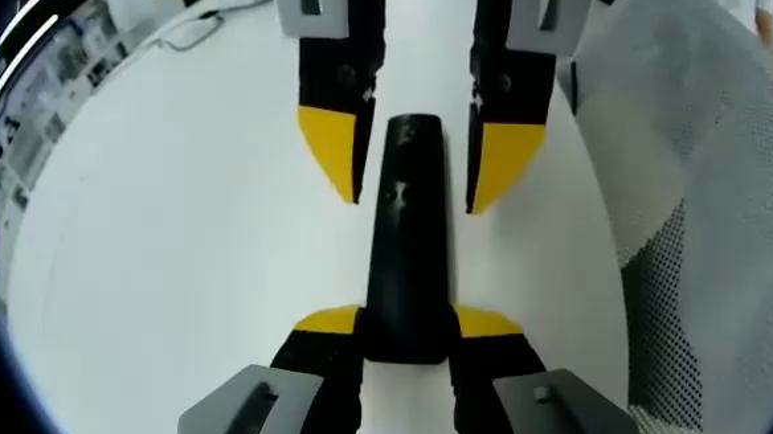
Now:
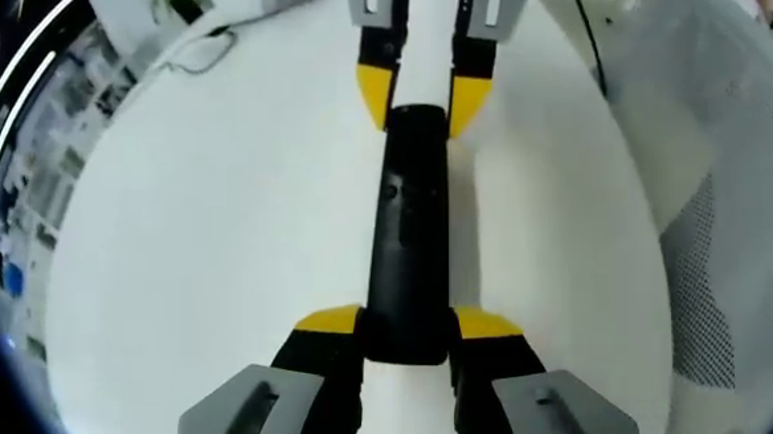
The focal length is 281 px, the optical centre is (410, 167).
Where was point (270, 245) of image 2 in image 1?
[201, 202]
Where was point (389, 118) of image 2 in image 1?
moved
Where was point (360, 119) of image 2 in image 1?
hidden
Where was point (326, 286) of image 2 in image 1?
[238, 245]
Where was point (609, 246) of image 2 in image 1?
[551, 242]
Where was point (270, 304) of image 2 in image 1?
[188, 259]
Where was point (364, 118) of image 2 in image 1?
hidden
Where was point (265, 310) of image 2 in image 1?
[183, 263]
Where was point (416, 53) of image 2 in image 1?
hidden
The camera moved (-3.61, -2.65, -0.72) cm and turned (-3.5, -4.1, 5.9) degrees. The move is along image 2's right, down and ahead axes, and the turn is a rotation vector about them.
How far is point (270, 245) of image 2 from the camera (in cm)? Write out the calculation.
Same point in image 1: (201, 202)
Lens distortion: too large to triangulate
Depth by eye ≈ 18.2 cm
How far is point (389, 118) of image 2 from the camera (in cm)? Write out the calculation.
Same point in image 1: it moved, so can't triangulate
Depth by eye ≈ 16.3 cm
